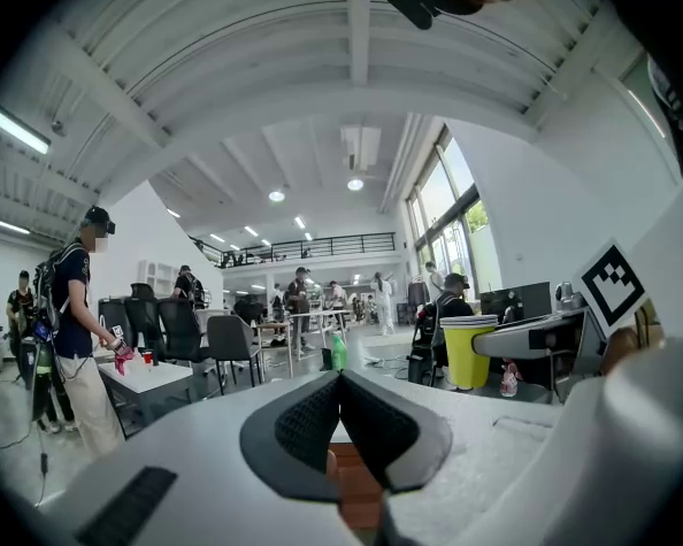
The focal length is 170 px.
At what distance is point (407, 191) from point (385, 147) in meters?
1.540

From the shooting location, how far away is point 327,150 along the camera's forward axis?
4.850 m

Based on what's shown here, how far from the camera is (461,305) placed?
4.544 ft

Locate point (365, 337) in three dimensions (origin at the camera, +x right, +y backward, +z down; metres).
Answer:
(0.576, -4.036, 1.569)

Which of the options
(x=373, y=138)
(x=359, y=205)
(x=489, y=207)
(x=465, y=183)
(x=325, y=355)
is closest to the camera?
(x=325, y=355)

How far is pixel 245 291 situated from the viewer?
6.438 meters

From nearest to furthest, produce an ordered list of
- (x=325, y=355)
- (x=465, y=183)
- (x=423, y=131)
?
(x=325, y=355)
(x=465, y=183)
(x=423, y=131)

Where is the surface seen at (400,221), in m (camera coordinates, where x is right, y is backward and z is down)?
(2.070, -5.807, -1.827)

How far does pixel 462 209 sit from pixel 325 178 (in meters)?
4.923

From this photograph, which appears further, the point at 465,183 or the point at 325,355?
the point at 465,183

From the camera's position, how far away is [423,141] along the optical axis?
10.837 ft

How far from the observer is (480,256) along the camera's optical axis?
2.741 metres

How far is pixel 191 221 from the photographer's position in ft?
20.465

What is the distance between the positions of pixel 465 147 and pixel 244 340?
4.061 m

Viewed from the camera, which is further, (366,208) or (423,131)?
(366,208)

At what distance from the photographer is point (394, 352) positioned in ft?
8.480

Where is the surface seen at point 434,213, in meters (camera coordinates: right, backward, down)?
(2.427, -4.151, -1.591)

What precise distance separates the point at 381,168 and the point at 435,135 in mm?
2297

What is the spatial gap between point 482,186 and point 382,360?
299.2 cm

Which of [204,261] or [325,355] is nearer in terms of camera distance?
[325,355]

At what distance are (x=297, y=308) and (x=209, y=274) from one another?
3.350 meters

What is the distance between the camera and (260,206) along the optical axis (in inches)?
262.88

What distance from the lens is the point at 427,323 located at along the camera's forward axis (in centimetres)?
151.3
